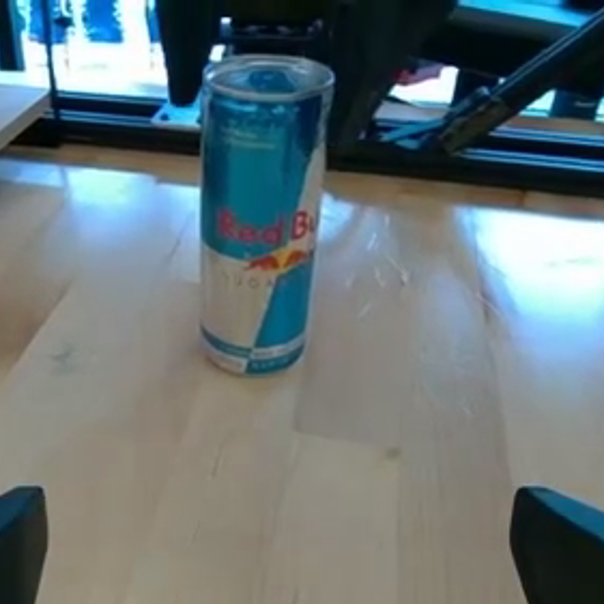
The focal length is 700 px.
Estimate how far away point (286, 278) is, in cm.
30.2
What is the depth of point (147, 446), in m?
0.304
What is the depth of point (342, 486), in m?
0.287
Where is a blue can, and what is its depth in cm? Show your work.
Location: (265, 216)
Edge pixels: (238, 372), (270, 55)
Size in the image = √((270 − 238)² + (372 − 55)²) = 319 px
True size ≈ 13.8 cm
Distance from the camera = focal length × true size ÷ size in the image = 700 × 13.8 ÷ 319 = 30.3 cm
